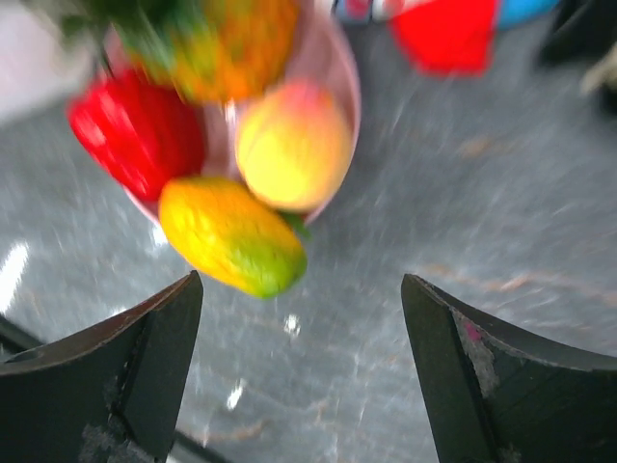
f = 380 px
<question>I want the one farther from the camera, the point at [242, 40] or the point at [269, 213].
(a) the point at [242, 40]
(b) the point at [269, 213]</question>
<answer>(b) the point at [269, 213]</answer>
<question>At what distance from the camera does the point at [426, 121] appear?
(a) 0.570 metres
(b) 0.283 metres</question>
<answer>(b) 0.283 metres</answer>
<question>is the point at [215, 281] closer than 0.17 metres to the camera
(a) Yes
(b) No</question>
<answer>(b) No</answer>
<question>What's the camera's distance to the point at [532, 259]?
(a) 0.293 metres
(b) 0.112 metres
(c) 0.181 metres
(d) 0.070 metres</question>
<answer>(a) 0.293 metres</answer>
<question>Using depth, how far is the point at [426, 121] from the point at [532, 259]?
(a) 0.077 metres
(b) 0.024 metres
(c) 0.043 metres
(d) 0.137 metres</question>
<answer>(d) 0.137 metres</answer>
